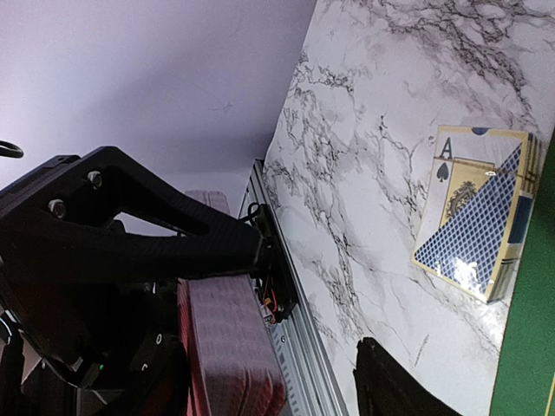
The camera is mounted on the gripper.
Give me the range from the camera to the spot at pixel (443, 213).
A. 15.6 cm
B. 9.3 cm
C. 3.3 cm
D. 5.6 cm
A
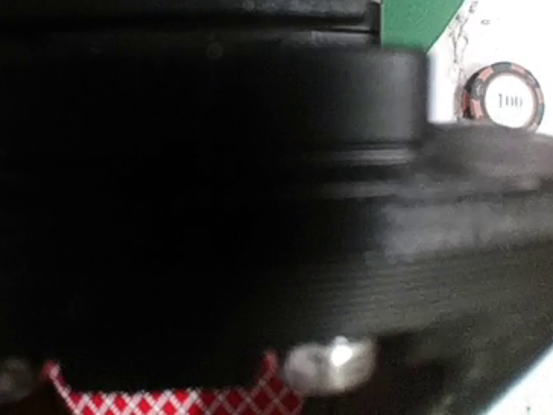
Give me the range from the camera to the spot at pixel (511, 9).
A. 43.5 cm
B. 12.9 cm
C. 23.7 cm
C
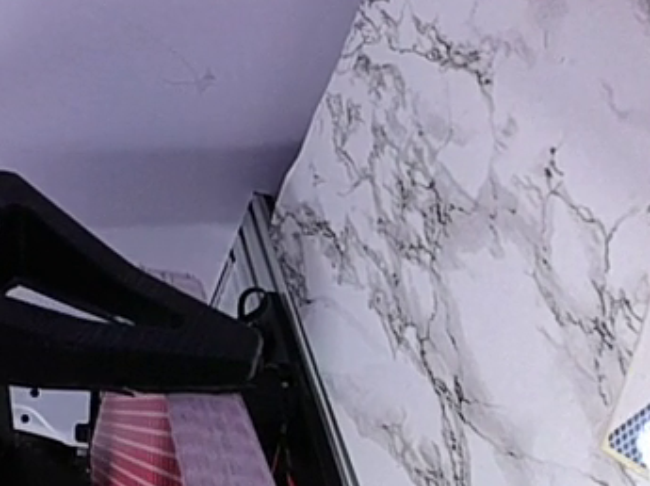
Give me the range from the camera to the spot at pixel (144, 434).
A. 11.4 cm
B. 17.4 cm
A
